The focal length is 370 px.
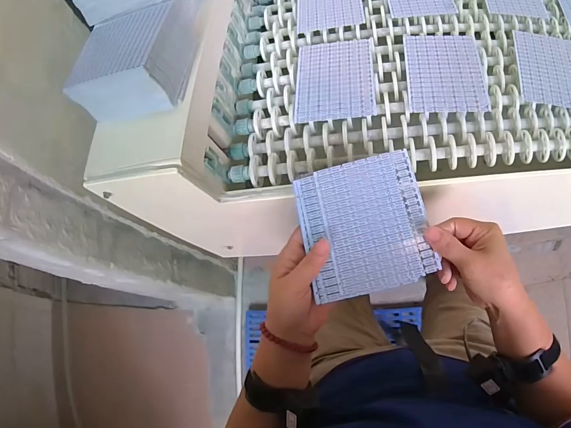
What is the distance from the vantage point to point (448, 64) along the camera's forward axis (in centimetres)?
40.5

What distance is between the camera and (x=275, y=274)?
0.359 meters

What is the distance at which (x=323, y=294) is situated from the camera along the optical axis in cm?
35.2

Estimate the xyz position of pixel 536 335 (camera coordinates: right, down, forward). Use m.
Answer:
(0.242, 0.127, 0.287)

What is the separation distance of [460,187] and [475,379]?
0.221 meters

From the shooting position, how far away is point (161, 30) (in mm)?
338

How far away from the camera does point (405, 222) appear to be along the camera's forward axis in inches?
13.52

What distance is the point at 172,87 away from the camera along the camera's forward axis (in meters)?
0.368

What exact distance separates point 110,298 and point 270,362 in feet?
4.057

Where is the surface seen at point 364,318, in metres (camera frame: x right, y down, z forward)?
(0.135, 0.187, 0.624)

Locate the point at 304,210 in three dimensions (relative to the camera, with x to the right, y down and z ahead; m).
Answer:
(0.019, -0.004, 0.377)

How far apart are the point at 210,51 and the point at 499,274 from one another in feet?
1.378

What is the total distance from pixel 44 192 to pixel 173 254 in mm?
473

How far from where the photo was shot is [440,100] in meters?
0.395

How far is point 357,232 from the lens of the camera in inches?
13.95

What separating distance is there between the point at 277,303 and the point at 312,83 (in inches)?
10.91

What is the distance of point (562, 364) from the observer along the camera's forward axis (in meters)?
0.285
